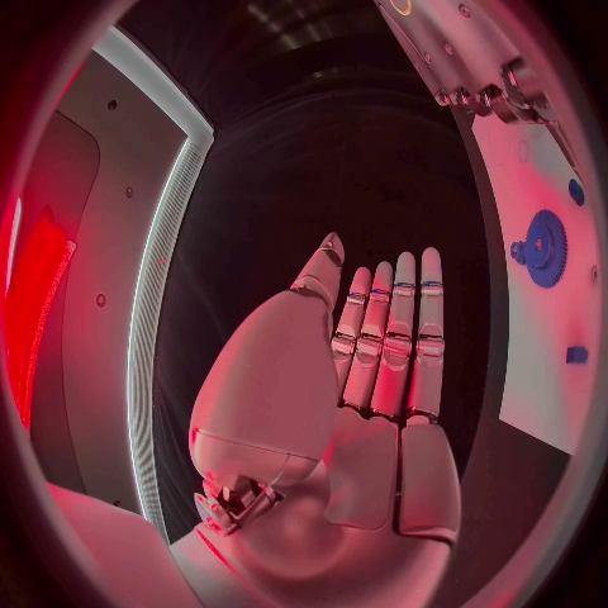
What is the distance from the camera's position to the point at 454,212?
1.068ft

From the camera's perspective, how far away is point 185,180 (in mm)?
1134

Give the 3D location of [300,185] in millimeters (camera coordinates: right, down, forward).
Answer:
(-22, -346, 570)

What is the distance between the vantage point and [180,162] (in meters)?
1.074

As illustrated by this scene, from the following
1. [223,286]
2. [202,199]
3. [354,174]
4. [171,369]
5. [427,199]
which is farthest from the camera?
[202,199]

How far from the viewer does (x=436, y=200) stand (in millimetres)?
352

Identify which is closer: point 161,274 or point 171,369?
point 171,369

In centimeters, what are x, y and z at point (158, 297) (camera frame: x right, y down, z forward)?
(-113.1, -5.2, 104.3)

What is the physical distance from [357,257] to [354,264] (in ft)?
0.055

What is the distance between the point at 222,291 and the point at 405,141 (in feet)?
2.655

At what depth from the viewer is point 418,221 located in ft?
1.213

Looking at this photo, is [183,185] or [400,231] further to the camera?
[183,185]

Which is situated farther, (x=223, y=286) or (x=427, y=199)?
(x=223, y=286)

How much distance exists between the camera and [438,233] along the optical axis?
0.341 m

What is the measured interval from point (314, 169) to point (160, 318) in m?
1.310

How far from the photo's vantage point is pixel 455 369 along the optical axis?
30.8 centimetres

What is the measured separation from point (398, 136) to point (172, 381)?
1.387 meters

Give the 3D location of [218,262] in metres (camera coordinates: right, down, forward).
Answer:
(-0.399, -0.154, 0.717)

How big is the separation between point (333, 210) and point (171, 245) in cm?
131.6

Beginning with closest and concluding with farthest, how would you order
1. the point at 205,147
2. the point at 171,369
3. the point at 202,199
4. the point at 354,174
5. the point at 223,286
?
the point at 354,174 → the point at 223,286 → the point at 171,369 → the point at 202,199 → the point at 205,147

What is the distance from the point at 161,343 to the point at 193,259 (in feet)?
1.819

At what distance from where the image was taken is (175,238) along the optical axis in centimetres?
112.2

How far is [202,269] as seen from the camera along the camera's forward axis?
787 mm
